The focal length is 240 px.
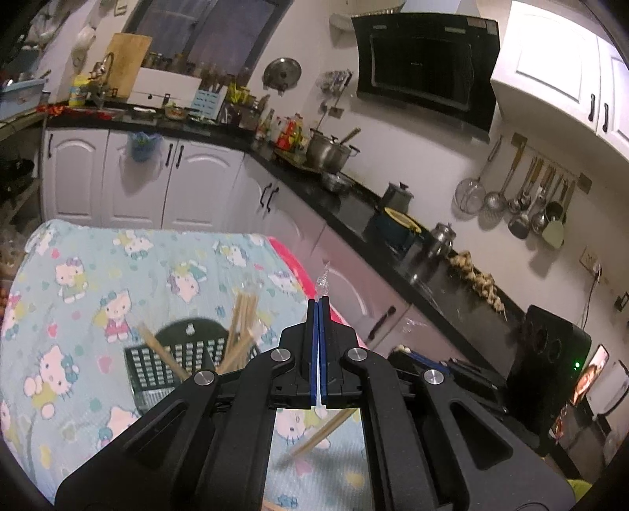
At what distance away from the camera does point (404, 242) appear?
739mm

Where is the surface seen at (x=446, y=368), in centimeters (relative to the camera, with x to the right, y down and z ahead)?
(10.8, 9.7, 16.0)

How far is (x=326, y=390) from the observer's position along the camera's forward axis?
6.7 centimetres

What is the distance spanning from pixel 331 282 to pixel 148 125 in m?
1.152

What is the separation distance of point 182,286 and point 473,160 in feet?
3.912

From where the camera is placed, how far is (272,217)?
105.9cm

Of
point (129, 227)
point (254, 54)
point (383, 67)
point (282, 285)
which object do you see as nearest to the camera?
point (282, 285)

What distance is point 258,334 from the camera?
0.453 m

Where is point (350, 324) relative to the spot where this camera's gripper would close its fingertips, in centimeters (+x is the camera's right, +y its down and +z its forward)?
(10.9, 18.9, 57.5)

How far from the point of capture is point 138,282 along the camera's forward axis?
15.86 inches

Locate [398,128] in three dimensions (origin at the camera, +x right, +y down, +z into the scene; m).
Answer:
(0.472, -0.684, 1.175)

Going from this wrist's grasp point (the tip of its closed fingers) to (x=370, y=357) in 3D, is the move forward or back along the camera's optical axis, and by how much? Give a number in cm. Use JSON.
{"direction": "back", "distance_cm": 5.6}

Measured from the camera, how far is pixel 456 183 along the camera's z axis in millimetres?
949

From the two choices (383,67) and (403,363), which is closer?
(403,363)

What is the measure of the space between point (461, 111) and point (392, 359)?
1.124 metres

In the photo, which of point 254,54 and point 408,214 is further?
point 254,54

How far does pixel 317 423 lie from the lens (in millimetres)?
333

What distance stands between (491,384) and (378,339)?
1.655 ft

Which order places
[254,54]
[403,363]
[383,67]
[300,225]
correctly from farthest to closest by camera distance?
1. [254,54]
2. [383,67]
3. [300,225]
4. [403,363]

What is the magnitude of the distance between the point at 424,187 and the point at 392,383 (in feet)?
3.917

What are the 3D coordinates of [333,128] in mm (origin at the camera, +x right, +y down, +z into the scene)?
(138, -859, 1556)

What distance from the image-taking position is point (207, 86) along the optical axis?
131.9 centimetres

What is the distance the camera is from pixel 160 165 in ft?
3.437

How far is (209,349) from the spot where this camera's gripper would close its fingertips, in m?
0.226

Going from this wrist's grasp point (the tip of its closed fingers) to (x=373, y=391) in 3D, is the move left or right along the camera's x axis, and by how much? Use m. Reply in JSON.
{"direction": "right", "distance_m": 0.017}

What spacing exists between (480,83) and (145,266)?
1315 millimetres

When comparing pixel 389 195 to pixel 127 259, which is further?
pixel 389 195
